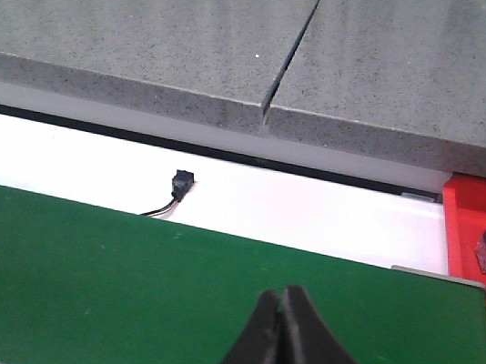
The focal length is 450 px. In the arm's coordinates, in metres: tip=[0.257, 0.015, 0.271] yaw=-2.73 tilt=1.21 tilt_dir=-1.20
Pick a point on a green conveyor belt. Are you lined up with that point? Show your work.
Green conveyor belt: at (127, 305)
Spot straight below the gripper: below the picture
Gap right in the picture ~ -0.100 m
Gap up in the picture ~ 0.131 m
Picture right, in the arm's axes = (cos(yaw), sin(yaw)) = (cos(-2.73), sin(-2.73)) = (-0.916, -0.400)
Picture up, in the arm's axes = (-sin(yaw), cos(yaw)) = (0.400, -0.916)
Move = gap right * picture right + gap up * picture up = -0.100 * (-0.916, -0.400) + 0.131 * (0.400, -0.916) = (0.144, -0.080) m
Goal = tip + move = (0.257, 0.015) + (0.144, -0.080) = (0.401, -0.065) m
Length of the move = sqrt(0.144**2 + (-0.080)**2) = 0.165 m
Lined up (within 0.02 m)? 0.165 >= 0.02, so no
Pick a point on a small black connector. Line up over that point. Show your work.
Small black connector: at (182, 182)
Spot straight below the gripper: below the picture
Gap right in the picture ~ -0.096 m
Gap up in the picture ~ 0.335 m
Picture right, in the arm's axes = (cos(yaw), sin(yaw)) = (cos(-2.73), sin(-2.73)) = (-0.916, -0.400)
Picture up, in the arm's axes = (-sin(yaw), cos(yaw)) = (0.400, -0.916)
Move = gap right * picture right + gap up * picture up = -0.096 * (-0.916, -0.400) + 0.335 * (0.400, -0.916) = (0.222, -0.268) m
Goal = tip + move = (0.257, 0.015) + (0.222, -0.268) = (0.479, -0.253) m
Length of the move = sqrt(0.222**2 + (-0.268)**2) = 0.348 m
Lined up before moving (within 0.02 m)? 0.348 >= 0.02, so no
